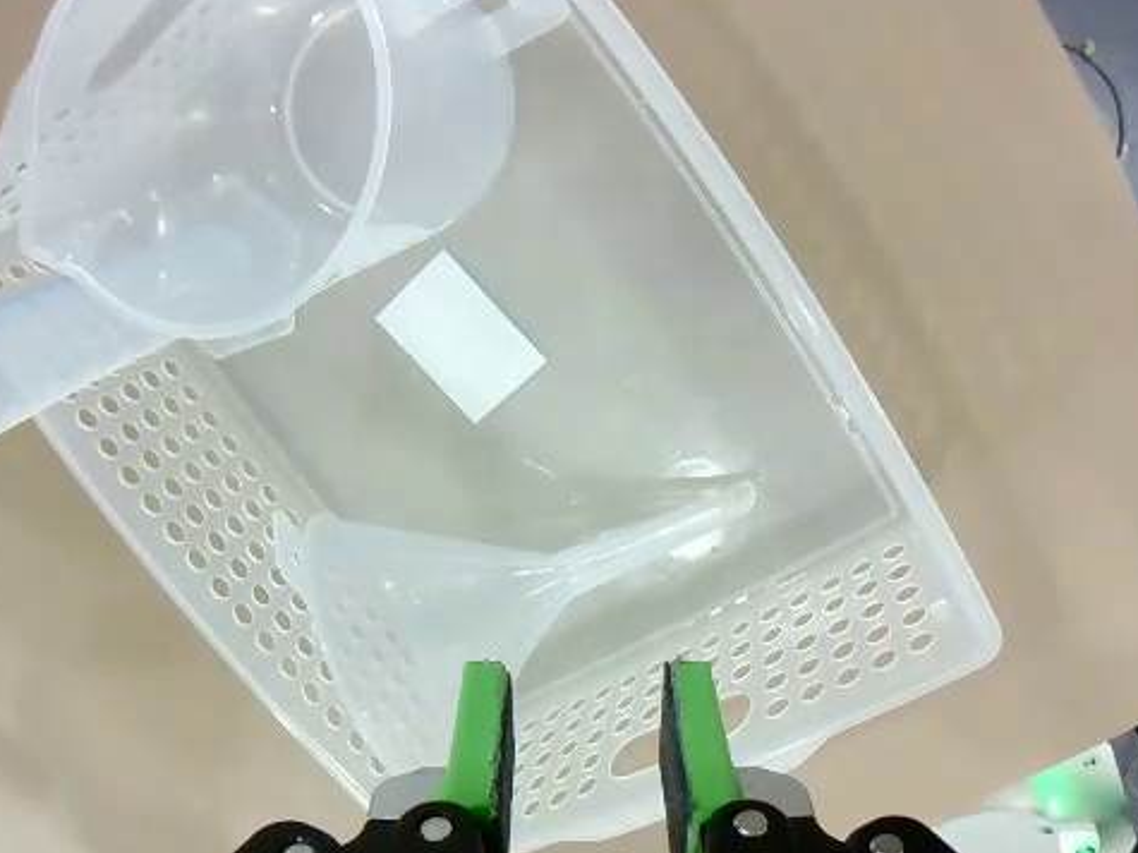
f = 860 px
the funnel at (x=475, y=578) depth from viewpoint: 0.320 meters.
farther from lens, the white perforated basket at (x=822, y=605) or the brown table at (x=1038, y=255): The white perforated basket.
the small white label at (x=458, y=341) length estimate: 0.052 meters.
